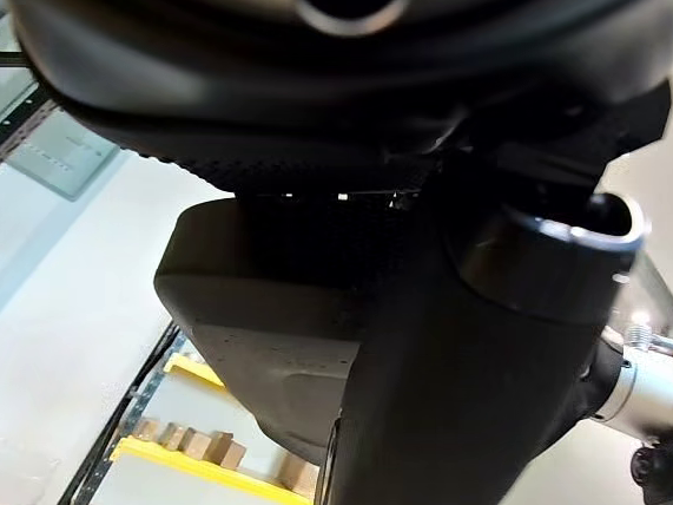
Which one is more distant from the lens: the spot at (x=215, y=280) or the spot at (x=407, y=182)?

spot at (x=215, y=280)

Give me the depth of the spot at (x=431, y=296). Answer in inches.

2.4

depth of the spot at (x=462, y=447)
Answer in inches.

2.7

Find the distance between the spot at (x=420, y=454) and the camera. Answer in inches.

2.8

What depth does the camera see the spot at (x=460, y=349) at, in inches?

2.4

